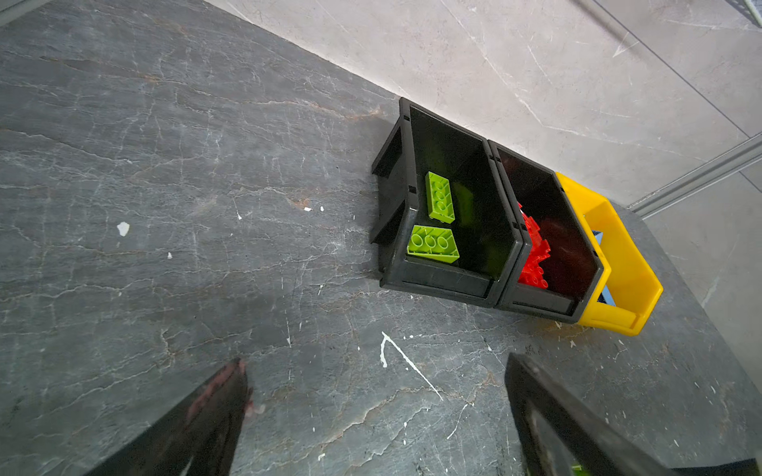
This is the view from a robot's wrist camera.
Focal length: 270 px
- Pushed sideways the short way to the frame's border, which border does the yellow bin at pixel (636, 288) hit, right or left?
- right
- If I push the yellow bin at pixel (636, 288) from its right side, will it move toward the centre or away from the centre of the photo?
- toward the centre
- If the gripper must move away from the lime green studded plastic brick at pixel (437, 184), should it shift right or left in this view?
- left
